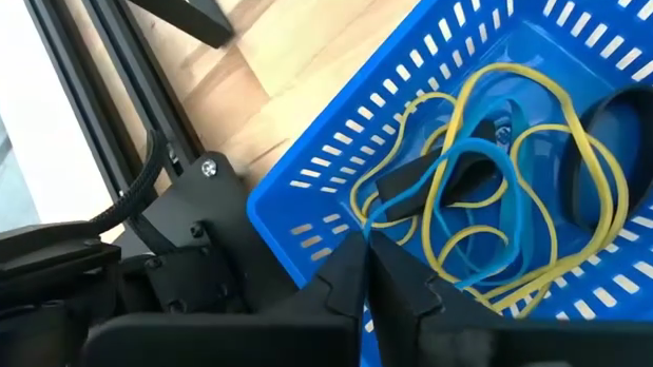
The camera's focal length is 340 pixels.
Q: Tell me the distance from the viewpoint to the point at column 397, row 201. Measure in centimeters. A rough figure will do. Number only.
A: 15
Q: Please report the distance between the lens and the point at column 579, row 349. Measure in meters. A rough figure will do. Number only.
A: 0.03
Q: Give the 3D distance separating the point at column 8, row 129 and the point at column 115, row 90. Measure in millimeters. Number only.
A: 162
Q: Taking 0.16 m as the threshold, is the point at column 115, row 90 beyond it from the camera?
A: Yep.
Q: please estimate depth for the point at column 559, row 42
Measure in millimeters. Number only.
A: 141
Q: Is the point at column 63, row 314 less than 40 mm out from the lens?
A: Nope.
